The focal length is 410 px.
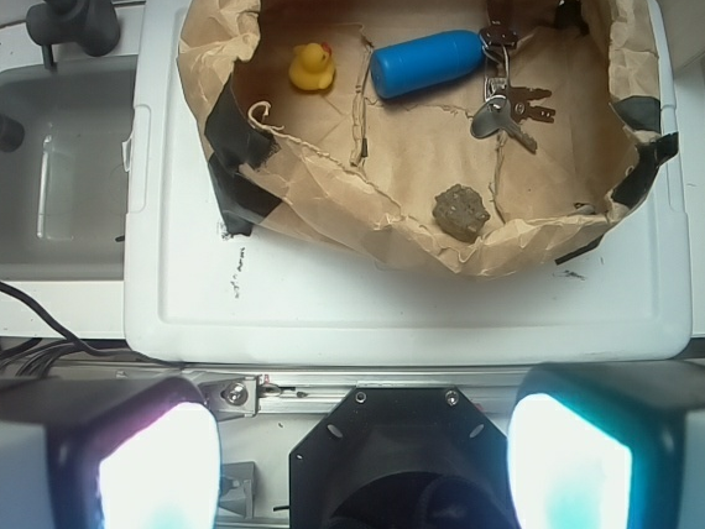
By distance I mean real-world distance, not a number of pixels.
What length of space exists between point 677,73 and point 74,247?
19.66 inches

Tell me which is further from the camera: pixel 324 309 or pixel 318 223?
pixel 324 309

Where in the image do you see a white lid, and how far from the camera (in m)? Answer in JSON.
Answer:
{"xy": [405, 300], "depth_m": 0.288}

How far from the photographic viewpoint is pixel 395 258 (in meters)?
0.19

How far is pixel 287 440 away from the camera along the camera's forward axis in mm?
285

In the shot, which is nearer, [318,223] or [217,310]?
[318,223]

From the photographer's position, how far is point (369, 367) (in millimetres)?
288

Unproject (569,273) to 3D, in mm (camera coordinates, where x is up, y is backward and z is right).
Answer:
(-7, -288, 155)

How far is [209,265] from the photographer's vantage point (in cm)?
29.1

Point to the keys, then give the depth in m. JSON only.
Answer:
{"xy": [502, 100], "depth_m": 0.294}

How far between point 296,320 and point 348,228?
0.407 ft

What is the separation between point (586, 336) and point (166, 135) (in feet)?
1.12

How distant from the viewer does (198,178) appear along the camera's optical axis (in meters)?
0.30

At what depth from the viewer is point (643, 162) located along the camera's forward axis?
176mm

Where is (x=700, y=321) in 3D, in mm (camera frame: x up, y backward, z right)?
(-43, -286, 259)

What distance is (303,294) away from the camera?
289 millimetres

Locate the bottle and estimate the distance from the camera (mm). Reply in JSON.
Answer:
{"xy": [426, 62], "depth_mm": 270}

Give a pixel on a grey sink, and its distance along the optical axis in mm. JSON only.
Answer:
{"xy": [59, 166], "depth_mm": 322}

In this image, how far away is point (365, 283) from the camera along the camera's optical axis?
289 mm

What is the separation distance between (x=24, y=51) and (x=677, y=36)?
0.54m
